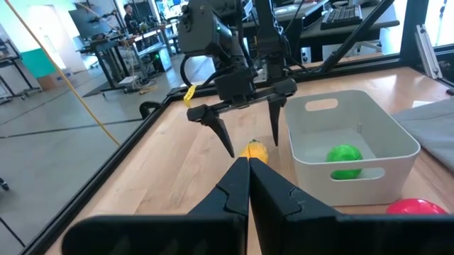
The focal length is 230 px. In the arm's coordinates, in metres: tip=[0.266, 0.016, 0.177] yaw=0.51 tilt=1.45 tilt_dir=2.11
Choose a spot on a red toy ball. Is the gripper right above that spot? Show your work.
Red toy ball: at (412, 205)
Spot straight below the gripper: below the image
Gap right in the image ≈ 0.153 m
Gap up in the image ≈ 0.084 m
Image right, in the arm's axes = (cos(yaw), sin(yaw)) = (cos(0.51), sin(0.51)) = (0.873, 0.488)
Image up, in the arm's axes = (-sin(yaw), cos(yaw)) = (-0.488, 0.873)
Move = gap right × image right + gap up × image up = 0.153 × (0.873, 0.488) + 0.084 × (-0.488, 0.873) = (0.093, 0.148) m
Goal = tip + move = (0.266, 0.016) + (0.093, 0.148) = (0.359, 0.164) m
Length of the move = √(0.093² + 0.148²) = 0.175 m
Lined up (within 0.02 m)? 0.175 ≥ 0.02, so no
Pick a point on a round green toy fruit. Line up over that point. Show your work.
Round green toy fruit: at (344, 152)
Spot straight below the gripper: below the image
Gap right in the image ≈ 0.123 m
Gap up in the image ≈ 0.177 m
Image right, in the arm's axes = (cos(yaw), sin(yaw)) = (cos(0.51), sin(0.51)) = (0.873, 0.488)
Image up, in the arm's axes = (-sin(yaw), cos(yaw)) = (-0.488, 0.873)
Move = gap right × image right + gap up × image up = 0.123 × (0.873, 0.488) + 0.177 × (-0.488, 0.873) = (0.021, 0.215) m
Goal = tip + move = (0.266, 0.016) + (0.021, 0.215) = (0.287, 0.231) m
Length of the move = √(0.021² + 0.215²) = 0.216 m
Lined up before the move (within 0.02 m)? 0.216 ≥ 0.02, so no
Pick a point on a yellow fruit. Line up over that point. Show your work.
Yellow fruit: at (254, 151)
Spot straight below the gripper: below the image
Gap right in the image ≈ 0.002 m
Gap up in the image ≈ 0.228 m
Image right, in the arm's axes = (cos(yaw), sin(yaw)) = (cos(0.51), sin(0.51)) = (0.873, 0.488)
Image up, in the arm's axes = (-sin(yaw), cos(yaw)) = (-0.488, 0.873)
Move = gap right × image right + gap up × image up = 0.002 × (0.873, 0.488) + 0.228 × (-0.488, 0.873) = (-0.110, 0.200) m
Goal = tip + move = (0.266, 0.016) + (-0.110, 0.200) = (0.156, 0.216) m
Length of the move = √((-0.110)² + 0.200²) = 0.228 m
Lined up before the move (within 0.02 m)? 0.228 ≥ 0.02, so no
